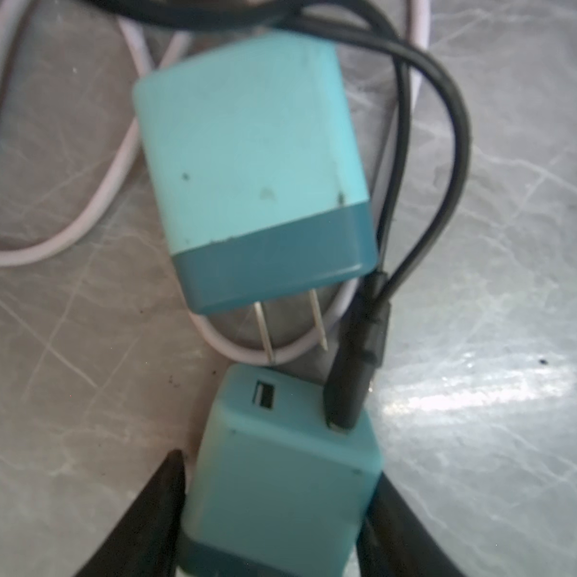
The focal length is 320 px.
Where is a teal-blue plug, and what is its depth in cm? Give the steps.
Position in the image: (282, 495)
Opposite edges: (197, 462), (365, 511)
Span in the image = √((365 - 197)² + (511 - 462)²) = 175 px
Actual span ≈ 3.9 cm
Distance = focal length × actual span / span in the image = 320 × 3.9 / 175 = 7.1 cm
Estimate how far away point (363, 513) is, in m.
0.072
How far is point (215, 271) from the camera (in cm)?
6.3
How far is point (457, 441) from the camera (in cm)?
9.4
